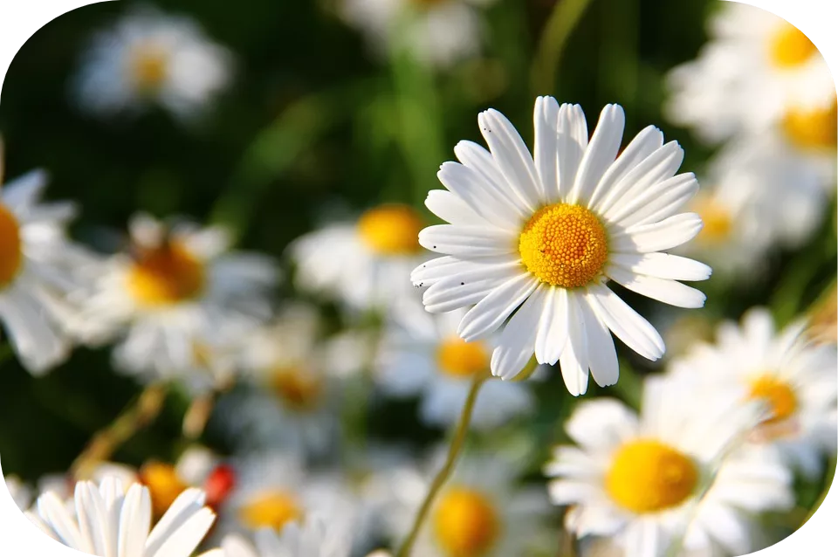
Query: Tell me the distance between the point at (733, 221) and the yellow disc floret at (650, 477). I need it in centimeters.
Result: The distance is about 12.4 centimeters.
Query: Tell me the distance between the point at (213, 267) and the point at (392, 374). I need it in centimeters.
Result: The distance is about 4.5 centimeters.
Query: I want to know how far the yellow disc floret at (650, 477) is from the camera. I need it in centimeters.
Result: Depth: 22.2 centimeters.
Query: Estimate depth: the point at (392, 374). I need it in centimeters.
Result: Roughly 29.4 centimeters.
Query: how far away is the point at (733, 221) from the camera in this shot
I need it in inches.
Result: 13.0 inches.
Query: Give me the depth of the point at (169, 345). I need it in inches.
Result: It's roughly 11.0 inches from the lens.
